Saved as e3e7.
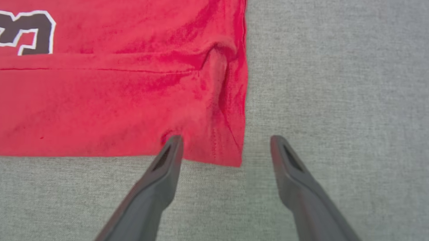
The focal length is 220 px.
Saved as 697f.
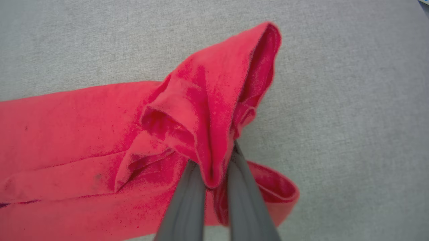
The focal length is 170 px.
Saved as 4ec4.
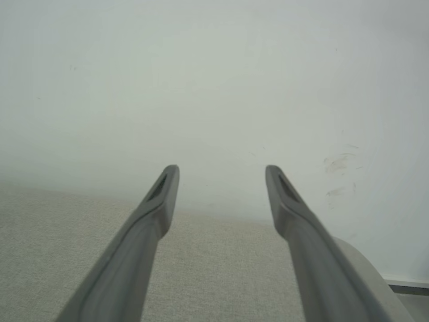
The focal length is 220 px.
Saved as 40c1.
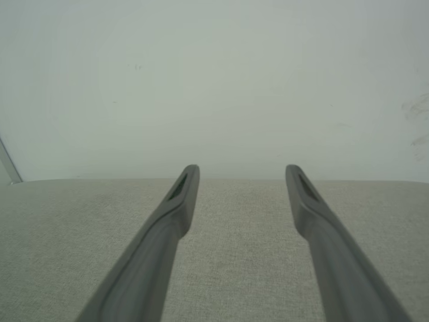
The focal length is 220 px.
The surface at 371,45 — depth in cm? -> 45.4 centimetres
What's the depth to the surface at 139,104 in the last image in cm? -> 66.8 centimetres
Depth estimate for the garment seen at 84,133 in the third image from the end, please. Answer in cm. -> 14.2 centimetres
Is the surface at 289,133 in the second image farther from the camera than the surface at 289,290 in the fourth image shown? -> no
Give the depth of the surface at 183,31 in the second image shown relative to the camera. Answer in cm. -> 15.7 centimetres
